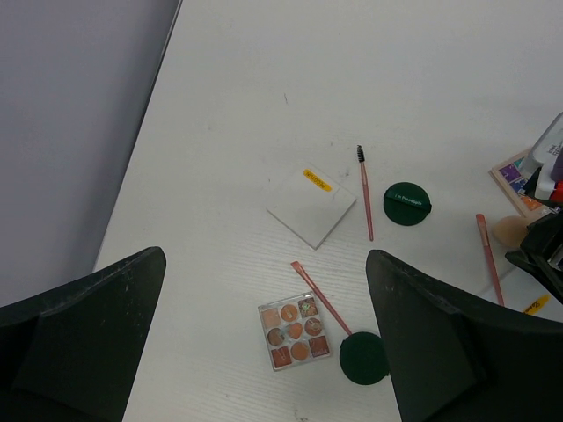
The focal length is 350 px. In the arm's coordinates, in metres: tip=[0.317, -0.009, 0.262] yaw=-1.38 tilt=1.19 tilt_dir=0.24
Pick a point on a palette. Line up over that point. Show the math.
Palette: at (292, 323)
Going straight down, the gripper lands at: (297, 298)
Gap right in the image: about -0.006 m
Gap up in the image: about -0.025 m
Image right, in the arm's axes = (cos(yaw), sin(yaw)) = (cos(-1.38), sin(-1.38)) = (0.190, -0.982)
Image up, in the arm's axes = (-sin(yaw), cos(yaw)) = (0.982, 0.190)
Move = gap right * image right + gap up * image up = -0.006 * (0.190, -0.982) + (-0.025) * (0.982, 0.190) = (-0.026, 0.001) m
Goal = tip + move = (0.317, -0.009) + (-0.026, 0.001) = (0.291, -0.008) m
Length of the move = sqrt((-0.026)^2 + 0.001^2) = 0.026 m
Lined up before the move (within 0.02 m)? 0.026 >= 0.02, so no
